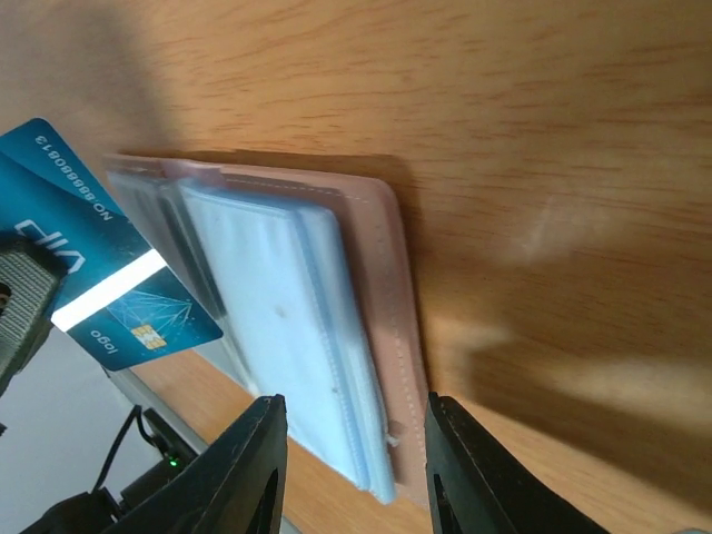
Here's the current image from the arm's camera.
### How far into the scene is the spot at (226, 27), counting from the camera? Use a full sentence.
The spot at (226, 27) appears at a camera distance of 9.6 centimeters.

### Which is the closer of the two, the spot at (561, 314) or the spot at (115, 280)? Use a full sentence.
Depth-wise, of the spot at (561, 314) and the spot at (115, 280), the nearer is the spot at (561, 314).

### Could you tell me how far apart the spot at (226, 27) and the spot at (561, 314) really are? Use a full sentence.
The 3D distance between the spot at (226, 27) and the spot at (561, 314) comes to 9.0 centimeters.

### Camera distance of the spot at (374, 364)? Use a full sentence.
From the look of it, the spot at (374, 364) is 10.8 centimeters from the camera.

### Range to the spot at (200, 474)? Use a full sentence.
The distance from the camera to the spot at (200, 474) comes out to 6.1 centimeters.

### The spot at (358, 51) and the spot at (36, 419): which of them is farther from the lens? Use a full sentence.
Of the two, the spot at (358, 51) and the spot at (36, 419), the farther is the spot at (36, 419).

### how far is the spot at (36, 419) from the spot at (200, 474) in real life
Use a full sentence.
The Euclidean distance from the spot at (200, 474) to the spot at (36, 419) measures 73.2 centimeters.

